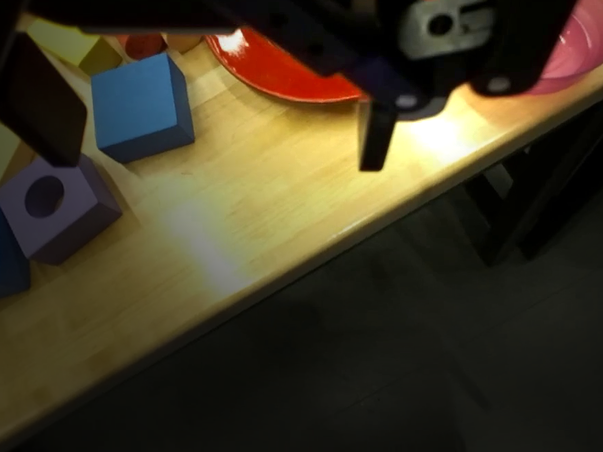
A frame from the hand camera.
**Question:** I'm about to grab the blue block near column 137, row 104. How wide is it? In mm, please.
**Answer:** 84 mm

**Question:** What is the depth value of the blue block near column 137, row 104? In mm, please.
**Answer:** 440 mm

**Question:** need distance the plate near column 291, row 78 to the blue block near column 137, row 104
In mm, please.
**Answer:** 136 mm

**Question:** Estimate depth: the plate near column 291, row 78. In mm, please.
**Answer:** 445 mm

